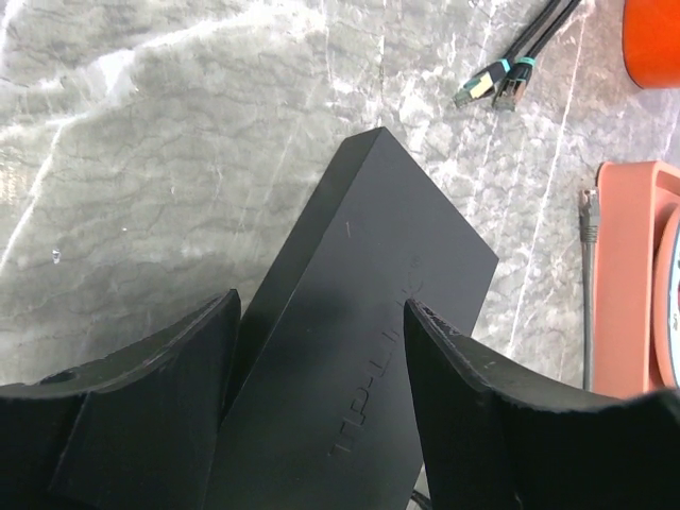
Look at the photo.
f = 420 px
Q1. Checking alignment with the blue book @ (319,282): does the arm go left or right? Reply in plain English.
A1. There isn't a blue book in this view.

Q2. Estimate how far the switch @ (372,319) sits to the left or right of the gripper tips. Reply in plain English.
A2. Just about 0.019 meters to the right.

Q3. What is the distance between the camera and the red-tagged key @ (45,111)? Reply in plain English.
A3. I can't find the red-tagged key in this picture.

